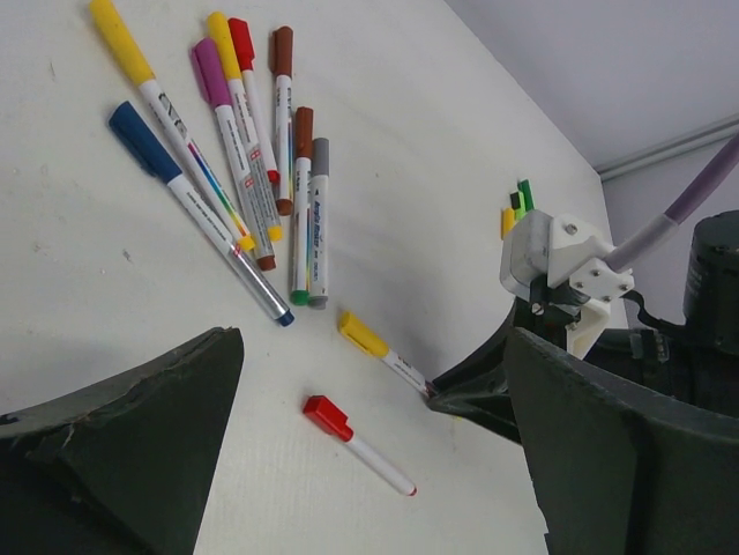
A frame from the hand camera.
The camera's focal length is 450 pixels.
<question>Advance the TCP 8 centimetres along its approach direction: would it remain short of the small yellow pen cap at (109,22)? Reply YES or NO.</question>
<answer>YES</answer>
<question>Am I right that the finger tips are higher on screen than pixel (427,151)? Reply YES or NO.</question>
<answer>NO.</answer>
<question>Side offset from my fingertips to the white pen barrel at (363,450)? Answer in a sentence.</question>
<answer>The left/right displacement of the white pen barrel at (363,450) relative to the tool tip is 0.5 centimetres to the left.</answer>
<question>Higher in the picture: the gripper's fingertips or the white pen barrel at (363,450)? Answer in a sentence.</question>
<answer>The gripper's fingertips are higher in the picture.</answer>
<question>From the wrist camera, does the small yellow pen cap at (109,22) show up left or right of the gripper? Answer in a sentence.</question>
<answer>Relative to the gripper, the small yellow pen cap at (109,22) is on the left.</answer>
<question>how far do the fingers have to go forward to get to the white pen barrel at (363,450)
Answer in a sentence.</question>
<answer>Along the tool axis, the white pen barrel at (363,450) sits beyond the tool tip by 1.9 centimetres.</answer>
